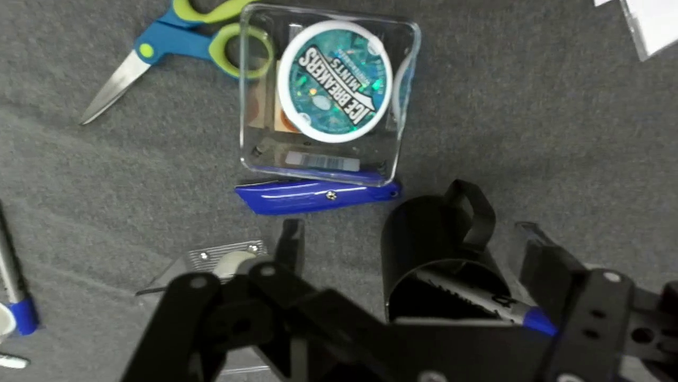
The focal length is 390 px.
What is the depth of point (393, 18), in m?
0.28
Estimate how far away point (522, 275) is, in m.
0.15
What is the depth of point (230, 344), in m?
0.11
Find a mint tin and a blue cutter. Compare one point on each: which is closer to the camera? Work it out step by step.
Mint tin: pixel (333, 81), depth ≈ 25.8 cm
Blue cutter: pixel (318, 197), depth ≈ 33.4 cm
Depths: 25.8 < 33.4
Closer: mint tin
